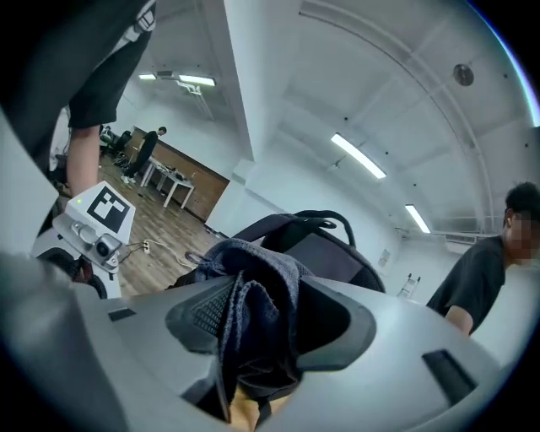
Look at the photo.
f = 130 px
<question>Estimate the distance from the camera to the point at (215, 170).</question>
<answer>3.27m</answer>
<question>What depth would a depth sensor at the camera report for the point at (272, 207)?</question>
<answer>3.34m</answer>
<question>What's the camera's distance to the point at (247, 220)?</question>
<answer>3.35m</answer>
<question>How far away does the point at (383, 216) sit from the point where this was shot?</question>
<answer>3.28m</answer>
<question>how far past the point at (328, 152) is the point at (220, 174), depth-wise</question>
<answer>0.44m</answer>
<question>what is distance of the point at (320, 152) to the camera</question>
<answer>3.01m</answer>
